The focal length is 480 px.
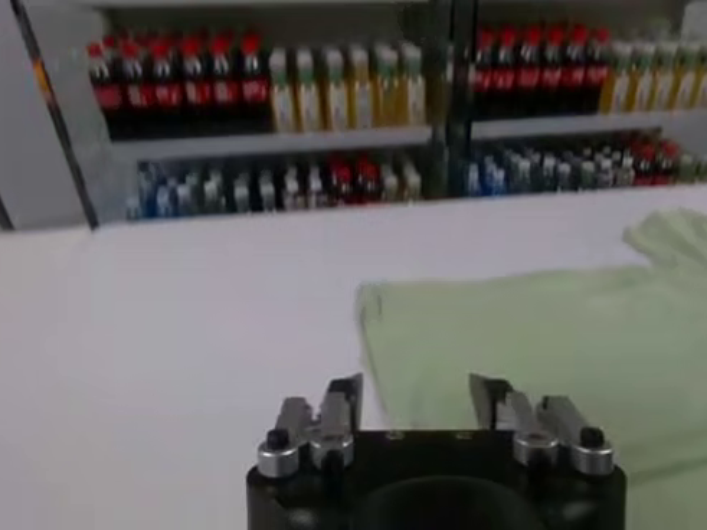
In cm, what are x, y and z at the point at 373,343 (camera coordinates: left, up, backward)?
(-1.9, -7.1, -42.9)

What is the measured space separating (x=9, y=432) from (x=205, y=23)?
4.551 feet

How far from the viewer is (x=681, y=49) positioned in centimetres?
133.7

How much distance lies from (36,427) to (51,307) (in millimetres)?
170

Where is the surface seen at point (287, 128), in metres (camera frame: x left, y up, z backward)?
(0.180, 0.374, -1.334)

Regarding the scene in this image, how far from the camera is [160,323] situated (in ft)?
1.55

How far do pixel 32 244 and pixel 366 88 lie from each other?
0.93 metres

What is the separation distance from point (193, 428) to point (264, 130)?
1099mm

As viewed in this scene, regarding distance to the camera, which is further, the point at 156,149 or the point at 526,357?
the point at 156,149

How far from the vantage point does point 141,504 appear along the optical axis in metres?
0.31

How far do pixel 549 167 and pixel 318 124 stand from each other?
0.72 metres

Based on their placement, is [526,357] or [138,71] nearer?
[526,357]

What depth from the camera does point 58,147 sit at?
187.2cm

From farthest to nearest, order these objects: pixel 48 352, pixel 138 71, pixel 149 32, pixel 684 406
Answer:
pixel 149 32 > pixel 138 71 > pixel 48 352 > pixel 684 406

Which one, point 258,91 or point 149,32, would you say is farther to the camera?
point 149,32

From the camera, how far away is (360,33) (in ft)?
4.99

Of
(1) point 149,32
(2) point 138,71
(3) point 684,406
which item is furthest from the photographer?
(1) point 149,32

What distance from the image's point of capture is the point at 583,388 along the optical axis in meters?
0.37

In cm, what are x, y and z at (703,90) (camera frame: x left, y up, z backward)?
(-108.3, 54.2, -138.6)

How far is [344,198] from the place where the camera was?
143.0 centimetres

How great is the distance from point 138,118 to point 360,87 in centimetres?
59.2

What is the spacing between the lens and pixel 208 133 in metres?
1.32

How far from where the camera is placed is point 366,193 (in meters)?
1.43
